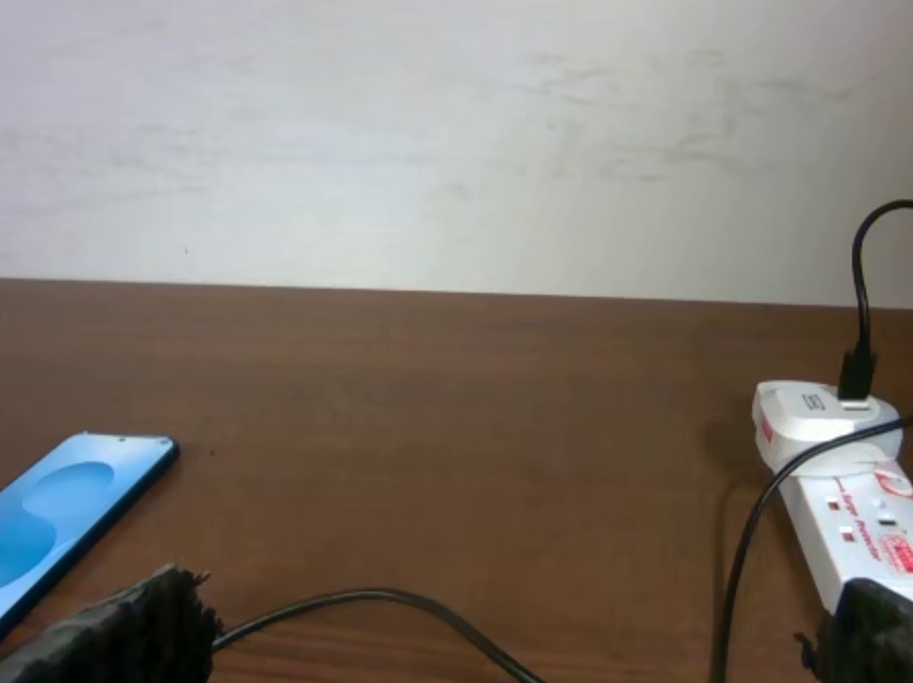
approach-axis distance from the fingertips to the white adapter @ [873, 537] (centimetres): 17.7
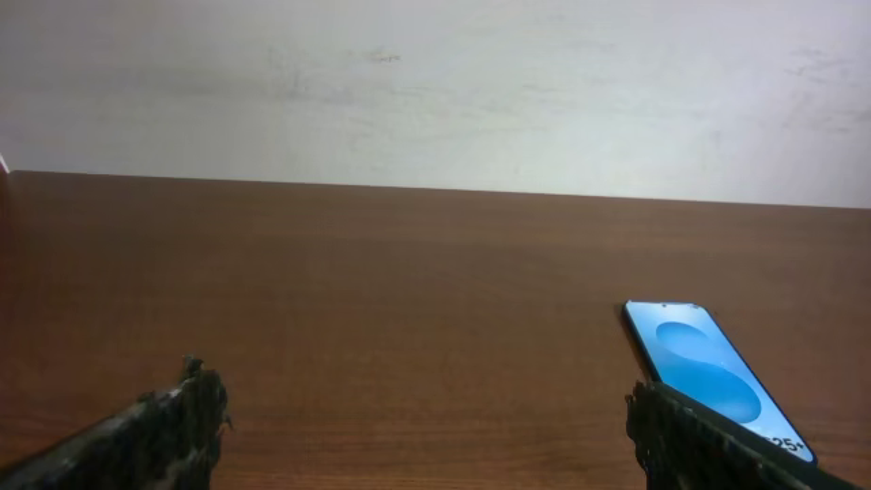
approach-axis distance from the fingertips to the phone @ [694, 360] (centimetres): 20.0
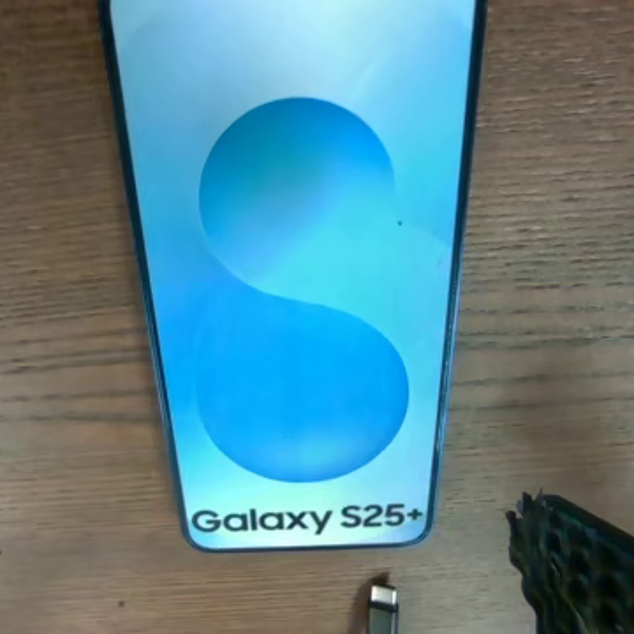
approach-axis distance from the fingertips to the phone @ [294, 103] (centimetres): 5.6
